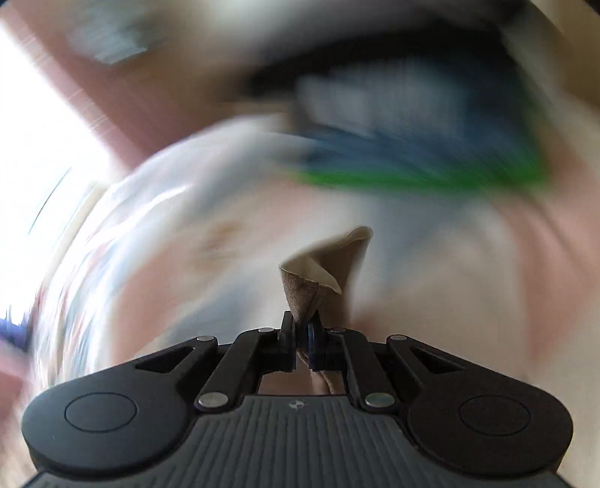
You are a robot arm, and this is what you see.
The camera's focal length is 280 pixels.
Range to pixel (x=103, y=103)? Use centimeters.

115.5

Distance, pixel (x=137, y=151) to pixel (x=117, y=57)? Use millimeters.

634

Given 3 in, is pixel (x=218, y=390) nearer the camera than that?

Yes

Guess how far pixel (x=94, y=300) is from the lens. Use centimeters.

60.7

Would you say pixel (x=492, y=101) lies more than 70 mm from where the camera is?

Yes

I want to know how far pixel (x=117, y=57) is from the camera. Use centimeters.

107.2

